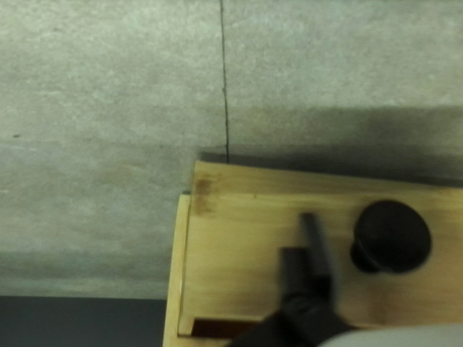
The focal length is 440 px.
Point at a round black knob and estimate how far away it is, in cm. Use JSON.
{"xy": [393, 242], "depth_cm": 16.9}
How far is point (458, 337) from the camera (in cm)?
7.8
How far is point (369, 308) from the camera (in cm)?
17.6
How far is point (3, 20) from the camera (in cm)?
13.7
